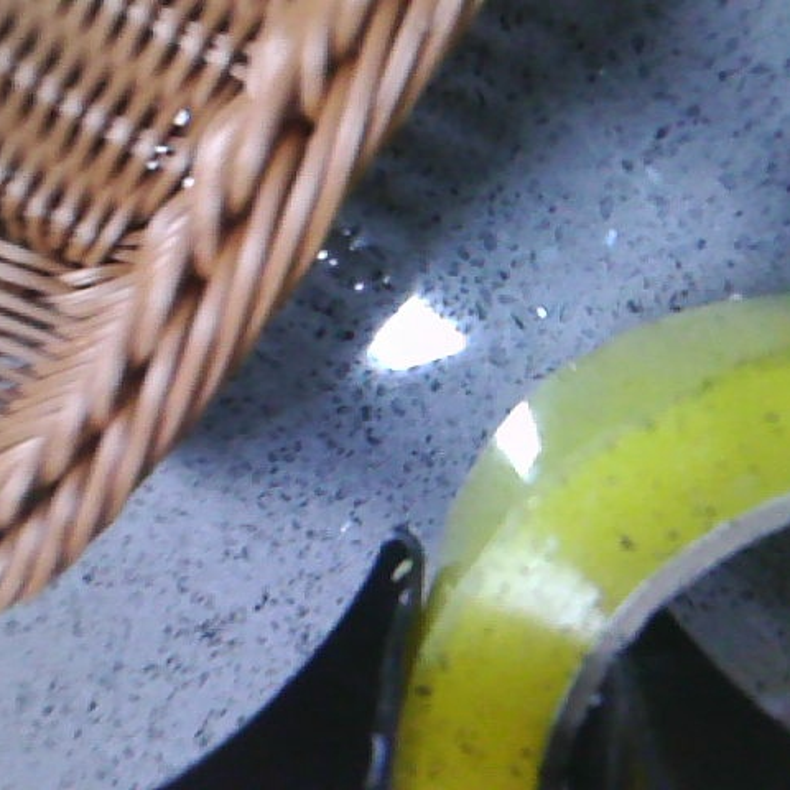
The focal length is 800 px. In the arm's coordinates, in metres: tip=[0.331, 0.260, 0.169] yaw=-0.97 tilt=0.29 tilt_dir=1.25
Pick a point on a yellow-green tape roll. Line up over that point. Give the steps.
Yellow-green tape roll: pixel (731, 420)
Spot straight below the gripper: (481, 597)
Error right in the picture ~ 0.030 m
Error up in the picture ~ 0.033 m
Picture right, in the arm's axes = (cos(yaw), sin(yaw)) = (cos(-0.97), sin(-0.97)) = (0.565, -0.825)
Picture up, in the arm's axes = (-sin(yaw), cos(yaw)) = (0.825, 0.565)
Move = error right * picture right + error up * picture up = 0.030 * (0.565, -0.825) + 0.033 * (0.825, 0.565) = (0.044, -0.006) m
Target = tip + move = (0.331, 0.260) + (0.044, -0.006) = (0.375, 0.254) m
Distance to move = sqrt(0.044**2 + (-0.006)**2) = 0.044 m
Lined up already (within 0.02 m)? 0.044 >= 0.02, so no
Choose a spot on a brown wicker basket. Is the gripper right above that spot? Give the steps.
Brown wicker basket: pixel (153, 157)
Spot straight below the gripper: (481, 597)
Error right in the picture ~ -0.063 m
Error up in the picture ~ 0.070 m
Picture right, in the arm's axes = (cos(yaw), sin(yaw)) = (cos(-0.97), sin(-0.97)) = (0.565, -0.825)
Picture up, in the arm's axes = (-sin(yaw), cos(yaw)) = (0.825, 0.565)
Move = error right * picture right + error up * picture up = -0.063 * (0.565, -0.825) + 0.070 * (0.825, 0.565) = (0.022, 0.092) m
Target = tip + move = (0.331, 0.260) + (0.022, 0.092) = (0.353, 0.352) m
Distance to move = sqrt(0.022**2 + 0.092**2) = 0.095 m
Lined up (within 0.02 m)? 0.095 >= 0.02, so no
